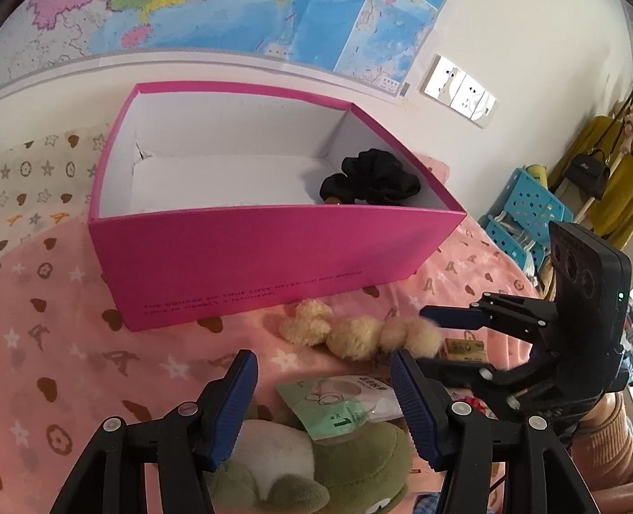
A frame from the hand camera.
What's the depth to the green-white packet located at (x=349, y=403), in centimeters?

13.0 cm

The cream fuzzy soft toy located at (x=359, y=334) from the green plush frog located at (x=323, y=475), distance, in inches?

3.8 in

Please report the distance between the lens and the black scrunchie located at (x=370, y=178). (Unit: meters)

0.290 m

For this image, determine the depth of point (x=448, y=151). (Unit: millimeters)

552 mm

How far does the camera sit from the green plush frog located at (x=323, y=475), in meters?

0.098 m

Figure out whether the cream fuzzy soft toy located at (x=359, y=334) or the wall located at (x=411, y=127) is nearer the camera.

the cream fuzzy soft toy

